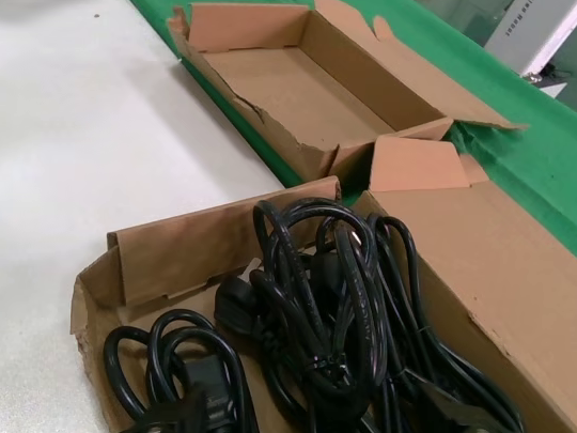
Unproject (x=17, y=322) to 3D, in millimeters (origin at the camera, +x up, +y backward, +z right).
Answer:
(-62, -237, -158)

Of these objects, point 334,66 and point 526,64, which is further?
point 526,64

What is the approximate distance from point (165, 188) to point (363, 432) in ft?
0.766

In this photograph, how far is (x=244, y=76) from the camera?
477 millimetres

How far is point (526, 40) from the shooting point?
219.5 cm

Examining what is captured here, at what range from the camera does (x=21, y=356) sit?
0.226 meters

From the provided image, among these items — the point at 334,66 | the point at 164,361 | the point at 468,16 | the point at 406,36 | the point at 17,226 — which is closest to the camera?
the point at 164,361

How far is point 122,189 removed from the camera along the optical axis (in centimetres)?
32.6

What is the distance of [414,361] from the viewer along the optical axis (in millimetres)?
259

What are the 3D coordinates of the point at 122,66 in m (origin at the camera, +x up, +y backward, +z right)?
(0.155, -0.435, -0.172)

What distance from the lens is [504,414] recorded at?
24.0 centimetres

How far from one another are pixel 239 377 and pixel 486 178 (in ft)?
1.261

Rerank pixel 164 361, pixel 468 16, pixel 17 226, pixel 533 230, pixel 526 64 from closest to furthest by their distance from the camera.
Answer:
pixel 164 361, pixel 17 226, pixel 533 230, pixel 526 64, pixel 468 16

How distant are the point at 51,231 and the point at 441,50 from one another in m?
0.693

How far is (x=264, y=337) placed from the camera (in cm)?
24.9

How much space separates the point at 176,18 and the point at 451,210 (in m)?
0.335

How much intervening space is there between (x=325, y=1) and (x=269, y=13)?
112 millimetres

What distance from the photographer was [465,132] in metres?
0.533

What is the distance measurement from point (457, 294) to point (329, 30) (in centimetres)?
38.2

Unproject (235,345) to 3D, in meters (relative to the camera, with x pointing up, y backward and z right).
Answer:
(-0.082, -0.261, -0.033)

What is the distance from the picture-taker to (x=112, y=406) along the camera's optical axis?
0.679ft

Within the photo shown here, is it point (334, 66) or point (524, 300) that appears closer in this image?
point (524, 300)

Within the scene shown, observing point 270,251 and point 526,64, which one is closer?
point 270,251
